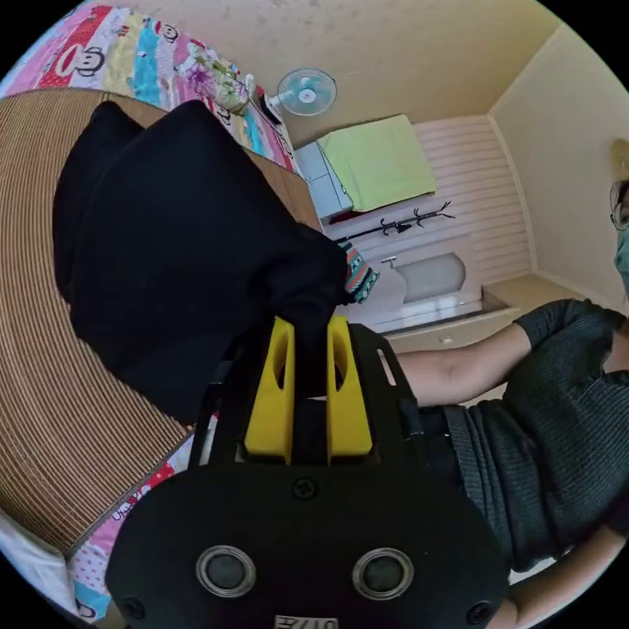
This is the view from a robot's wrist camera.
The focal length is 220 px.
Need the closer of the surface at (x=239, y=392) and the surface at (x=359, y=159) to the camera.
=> From the camera's viewpoint, the closer of the surface at (x=239, y=392) and the surface at (x=359, y=159) is the surface at (x=239, y=392).
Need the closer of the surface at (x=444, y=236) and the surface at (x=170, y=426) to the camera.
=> From the camera's viewpoint, the closer of the surface at (x=444, y=236) and the surface at (x=170, y=426) is the surface at (x=170, y=426).
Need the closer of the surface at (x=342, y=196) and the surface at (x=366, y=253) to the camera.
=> From the camera's viewpoint, the closer of the surface at (x=342, y=196) and the surface at (x=366, y=253) is the surface at (x=342, y=196).
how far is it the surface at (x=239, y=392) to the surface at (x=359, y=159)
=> A string stretched from the surface at (x=239, y=392) to the surface at (x=359, y=159) would measure 2.47 meters.
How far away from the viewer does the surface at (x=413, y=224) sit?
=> From the viewpoint of this photo, the surface at (x=413, y=224) is 2.18 meters away.
